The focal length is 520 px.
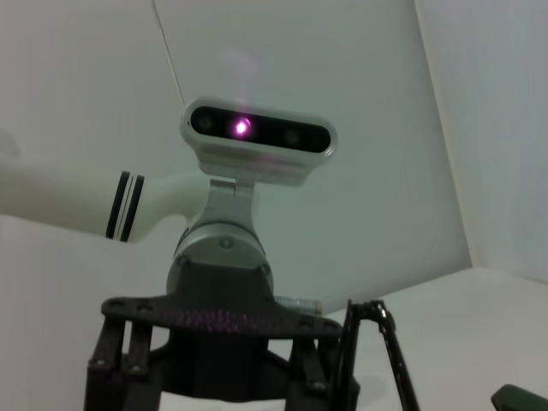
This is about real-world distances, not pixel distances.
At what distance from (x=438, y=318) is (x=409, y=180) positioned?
8.59 inches

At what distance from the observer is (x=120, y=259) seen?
2.320 feet

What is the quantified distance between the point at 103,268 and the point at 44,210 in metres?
0.358

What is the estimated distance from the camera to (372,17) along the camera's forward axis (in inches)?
28.67

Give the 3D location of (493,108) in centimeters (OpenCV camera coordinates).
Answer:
(27.2, -12.6, 66.5)

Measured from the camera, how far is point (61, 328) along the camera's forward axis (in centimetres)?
70.3

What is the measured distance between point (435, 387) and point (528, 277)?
28.8 centimetres

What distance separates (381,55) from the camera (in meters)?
0.737

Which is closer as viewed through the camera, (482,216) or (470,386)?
(470,386)

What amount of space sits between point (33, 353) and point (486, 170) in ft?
2.164

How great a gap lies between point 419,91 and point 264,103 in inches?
9.03

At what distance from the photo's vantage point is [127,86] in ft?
2.224

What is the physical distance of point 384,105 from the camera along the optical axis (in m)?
0.748

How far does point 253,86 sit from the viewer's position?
2.326ft

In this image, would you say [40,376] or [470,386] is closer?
[470,386]

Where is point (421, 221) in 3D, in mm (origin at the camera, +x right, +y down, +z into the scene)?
(212, 21, 779)

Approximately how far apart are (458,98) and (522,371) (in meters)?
0.389

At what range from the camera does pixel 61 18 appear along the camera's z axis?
652 millimetres

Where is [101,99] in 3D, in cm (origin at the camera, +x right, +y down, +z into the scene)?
(-23.0, -13.9, 67.5)

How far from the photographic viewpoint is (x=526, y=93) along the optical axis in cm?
60.5
